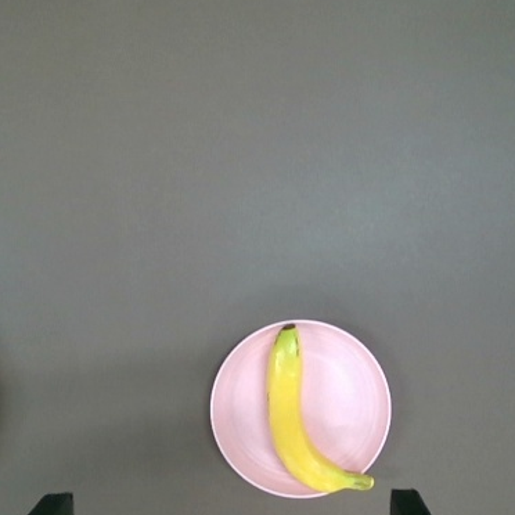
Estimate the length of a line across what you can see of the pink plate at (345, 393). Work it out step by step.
Physical size ≈ 19.8 cm
Edges: (221, 452), (377, 362)
Size in the image = √((377 - 221)² + (452 - 362)²) = 180 px
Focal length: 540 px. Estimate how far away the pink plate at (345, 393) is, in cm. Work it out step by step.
Distance from the camera = focal length · physical size / size in the image = 540 · 19.8 / 180 = 59.4 cm
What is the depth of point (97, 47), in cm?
58.8
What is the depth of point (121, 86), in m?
0.59
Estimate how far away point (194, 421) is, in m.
0.61
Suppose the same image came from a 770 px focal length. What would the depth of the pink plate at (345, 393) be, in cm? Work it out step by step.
Distance from the camera = focal length · physical size / size in the image = 770 · 19.8 / 180 = 84.7 cm
